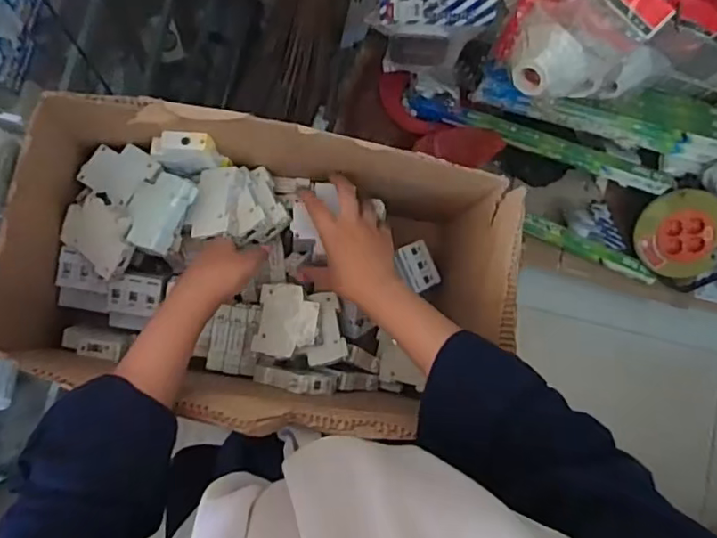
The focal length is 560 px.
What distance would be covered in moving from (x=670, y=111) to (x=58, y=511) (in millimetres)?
1400

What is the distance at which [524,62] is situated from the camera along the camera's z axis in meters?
0.760

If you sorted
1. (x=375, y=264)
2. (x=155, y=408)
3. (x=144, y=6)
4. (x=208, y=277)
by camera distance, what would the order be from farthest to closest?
(x=144, y=6) > (x=375, y=264) > (x=208, y=277) > (x=155, y=408)

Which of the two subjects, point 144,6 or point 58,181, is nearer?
point 58,181

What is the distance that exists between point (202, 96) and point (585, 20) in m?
0.812

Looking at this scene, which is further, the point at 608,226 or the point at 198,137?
the point at 608,226

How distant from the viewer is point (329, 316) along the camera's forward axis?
605mm

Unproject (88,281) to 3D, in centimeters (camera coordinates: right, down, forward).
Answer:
(-28.2, 1.3, 57.9)

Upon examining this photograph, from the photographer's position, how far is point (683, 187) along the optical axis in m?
1.339

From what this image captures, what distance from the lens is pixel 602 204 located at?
140.7 cm

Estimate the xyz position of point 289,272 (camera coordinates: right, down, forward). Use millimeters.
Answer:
(-77, 3, 625)

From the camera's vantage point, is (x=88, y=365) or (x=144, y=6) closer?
(x=88, y=365)

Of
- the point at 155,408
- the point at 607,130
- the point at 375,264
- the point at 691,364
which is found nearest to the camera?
the point at 155,408

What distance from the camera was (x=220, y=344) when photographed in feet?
1.996

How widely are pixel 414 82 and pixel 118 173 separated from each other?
0.779 metres

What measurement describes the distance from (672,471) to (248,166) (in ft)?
5.417

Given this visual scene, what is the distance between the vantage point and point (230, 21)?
4.221 feet

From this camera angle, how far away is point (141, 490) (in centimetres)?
36.4

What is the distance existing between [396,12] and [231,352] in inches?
19.26

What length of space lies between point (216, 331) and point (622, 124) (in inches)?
41.99

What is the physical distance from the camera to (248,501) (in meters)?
0.325

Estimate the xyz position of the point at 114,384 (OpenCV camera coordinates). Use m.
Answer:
(-0.163, 0.077, 0.372)

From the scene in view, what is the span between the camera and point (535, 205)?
1.434 metres
